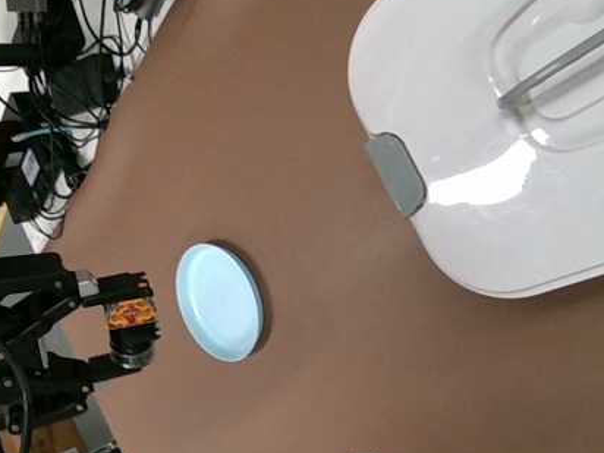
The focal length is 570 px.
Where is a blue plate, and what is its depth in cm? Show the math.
Position in the image: (220, 304)
Edges: (194, 245), (244, 356)
Apparent span = sqrt((244 - 194)**2 + (356 - 245)**2) = 122 px
True span ~ 18.2 cm
Depth = focal length * true span / apparent span = 570 * 18.2 / 122 = 85.0 cm
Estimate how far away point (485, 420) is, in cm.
59.0
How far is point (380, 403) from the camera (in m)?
0.690
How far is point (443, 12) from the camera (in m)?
0.374
